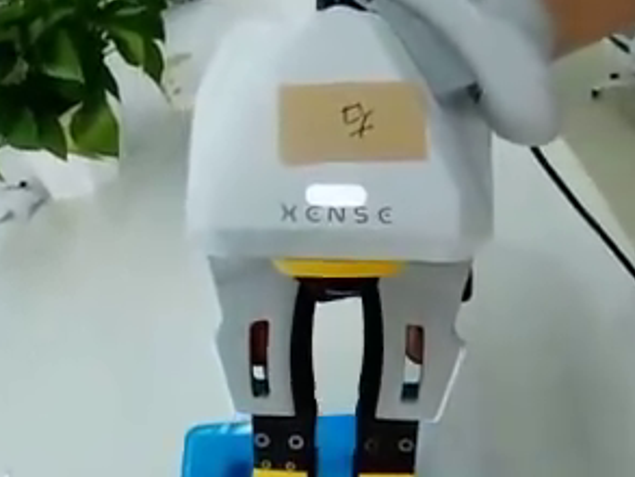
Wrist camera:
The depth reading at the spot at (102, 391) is 34.0 centimeters.
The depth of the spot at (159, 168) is 58.2 centimeters.
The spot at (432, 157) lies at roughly 7.8 centimeters from the camera.
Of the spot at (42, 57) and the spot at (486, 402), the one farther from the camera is the spot at (42, 57).
